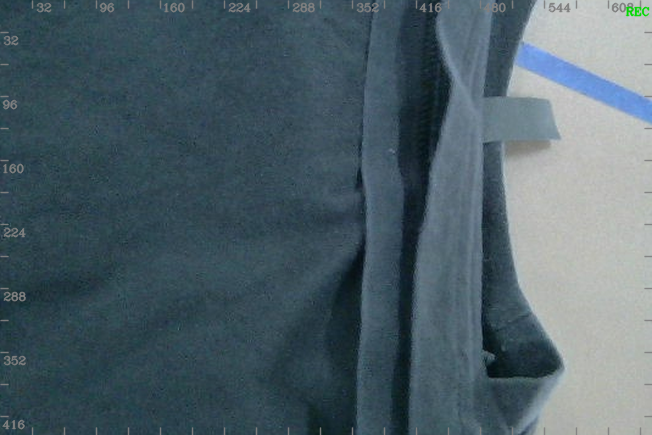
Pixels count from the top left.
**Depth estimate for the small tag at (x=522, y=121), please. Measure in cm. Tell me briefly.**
20.4 cm, roughly.

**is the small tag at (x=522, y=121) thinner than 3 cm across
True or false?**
True.

